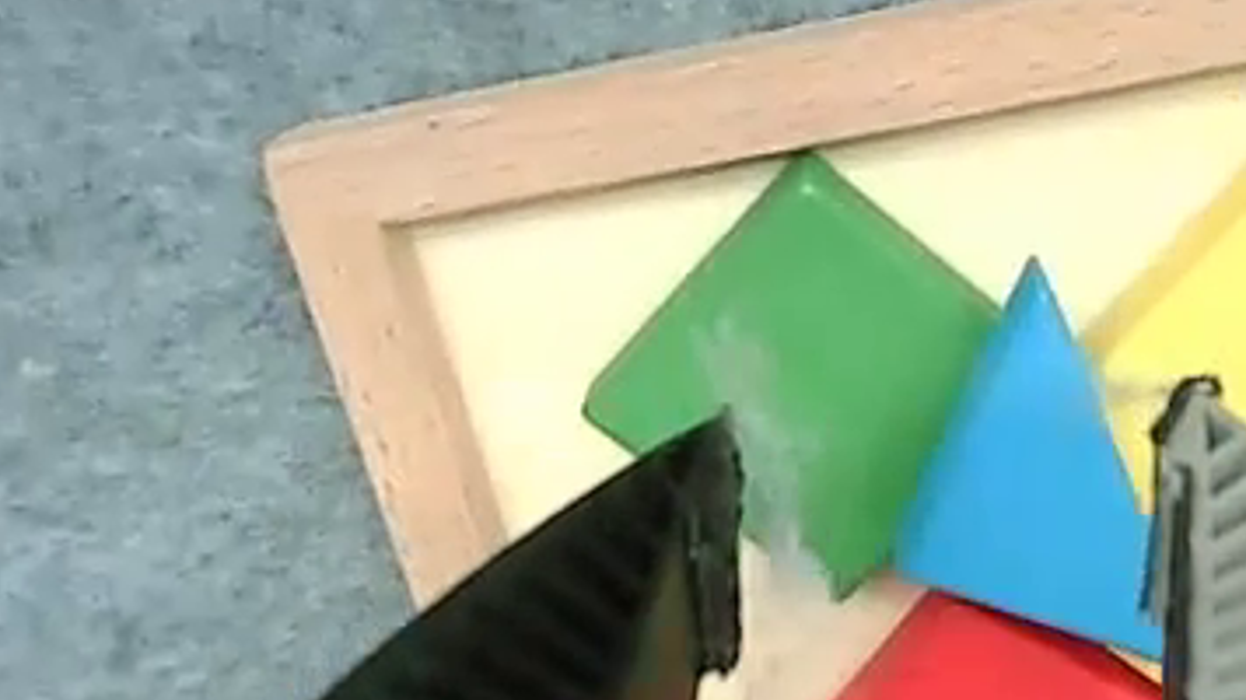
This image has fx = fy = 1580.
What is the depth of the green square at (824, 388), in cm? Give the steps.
True span ≈ 3.1 cm
Opposite edges: (690, 277), (921, 469)
Apparent span = √((921 - 690)² + (469 - 277)²) = 300 px
Distance = focal length × true span / apparent span = 1580 × 3.1 / 300 = 16.3 cm
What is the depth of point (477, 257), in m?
0.162
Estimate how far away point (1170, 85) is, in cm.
15.6
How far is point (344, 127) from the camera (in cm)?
15.3
